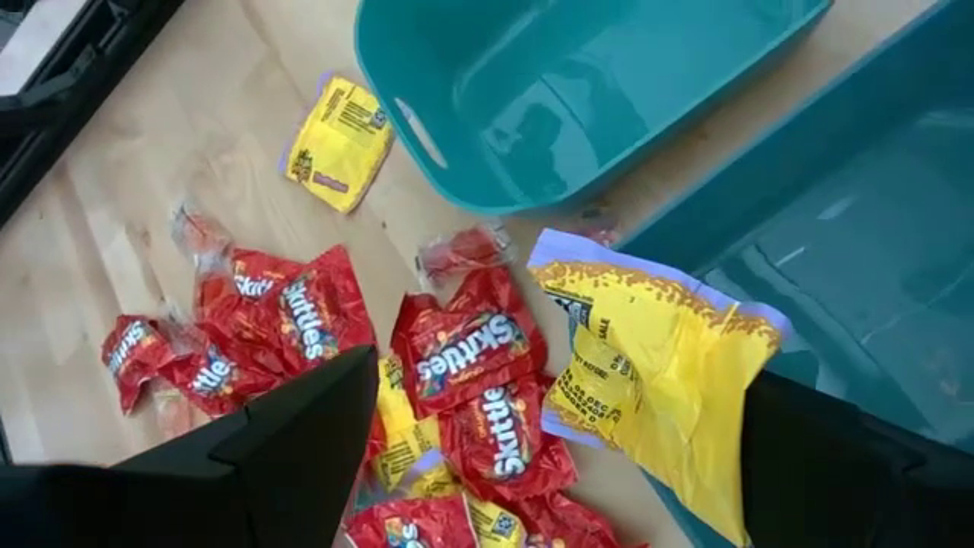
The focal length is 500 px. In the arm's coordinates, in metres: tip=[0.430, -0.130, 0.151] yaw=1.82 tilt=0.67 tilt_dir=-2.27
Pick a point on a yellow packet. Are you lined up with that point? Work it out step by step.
Yellow packet: at (655, 388)
Spot straight below the gripper: (561, 363)
Error right in the picture ~ 0.026 m
Error up in the picture ~ -0.004 m
Picture right, in the arm's axes = (cos(yaw), sin(yaw)) = (cos(1.82), sin(1.82)) = (-0.247, 0.969)
Picture up, in the arm's axes = (-sin(yaw), cos(yaw)) = (-0.969, -0.247)
Move = error right * picture right + error up * picture up = 0.026 * (-0.247, 0.969) + (-0.004) * (-0.969, -0.247) = (-0.003, 0.026) m
Goal = tip + move = (0.430, -0.130) + (-0.003, 0.026) = (0.427, -0.104) m
Length of the move = sqrt((-0.003)**2 + 0.026**2) = 0.026 m
Lined up (within 0.02 m)? 0.026 >= 0.02, so no
